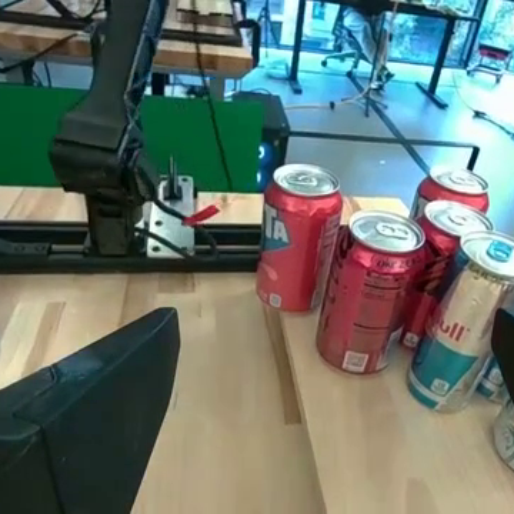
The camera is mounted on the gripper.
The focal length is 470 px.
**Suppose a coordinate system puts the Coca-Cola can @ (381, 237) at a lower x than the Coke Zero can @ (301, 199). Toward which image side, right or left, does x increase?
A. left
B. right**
A

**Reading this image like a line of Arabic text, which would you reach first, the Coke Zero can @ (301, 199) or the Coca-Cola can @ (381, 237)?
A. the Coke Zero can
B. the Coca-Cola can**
B

